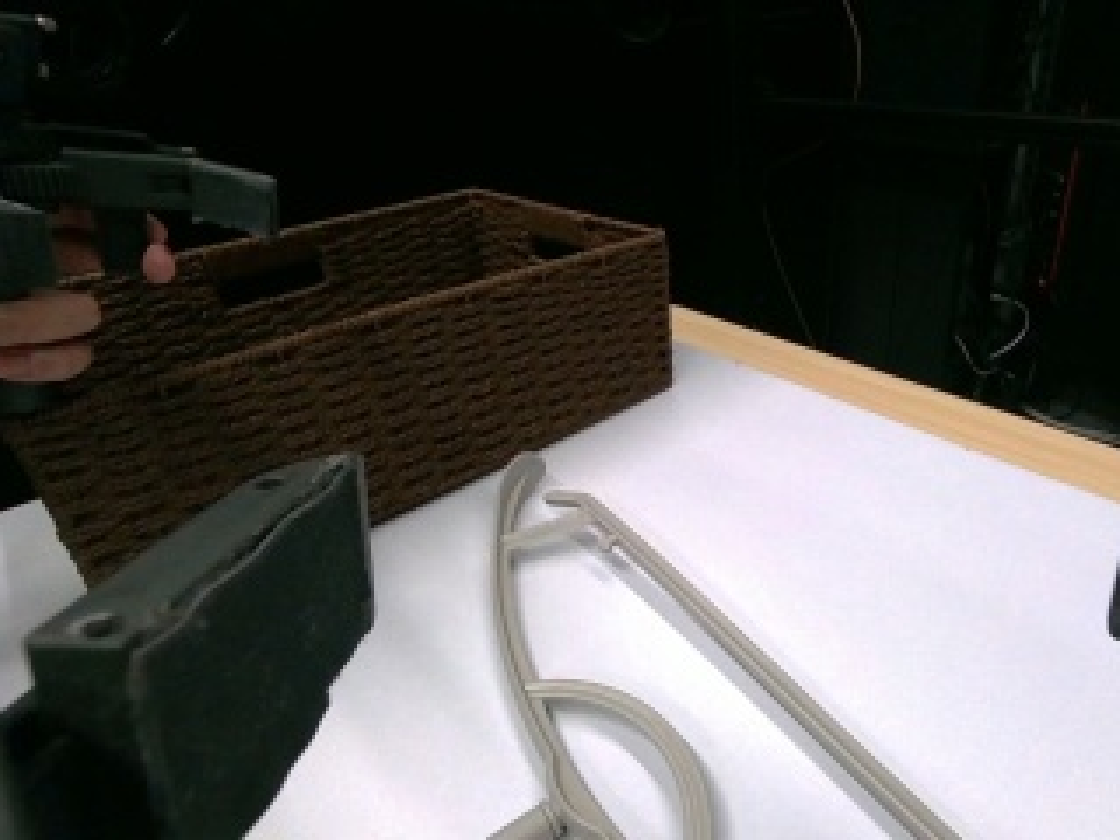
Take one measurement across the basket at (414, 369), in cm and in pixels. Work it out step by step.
Real span ≈ 36.6 cm
Opposite edges: (16, 448), (665, 301)
Span in pixels = √((665 − 16)² + (448 − 301)²) = 665 px
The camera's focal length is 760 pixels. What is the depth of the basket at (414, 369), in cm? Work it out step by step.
Depth = focal length × real span ÷ span in pixels = 760 × 36.6 ÷ 665 = 41.8 cm
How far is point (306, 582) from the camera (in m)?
0.075
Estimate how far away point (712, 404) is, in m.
0.554
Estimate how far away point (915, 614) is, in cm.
36.1
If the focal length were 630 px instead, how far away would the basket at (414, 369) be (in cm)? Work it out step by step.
Depth = focal length × real span ÷ span in pixels = 630 × 36.6 ÷ 665 = 34.7 cm
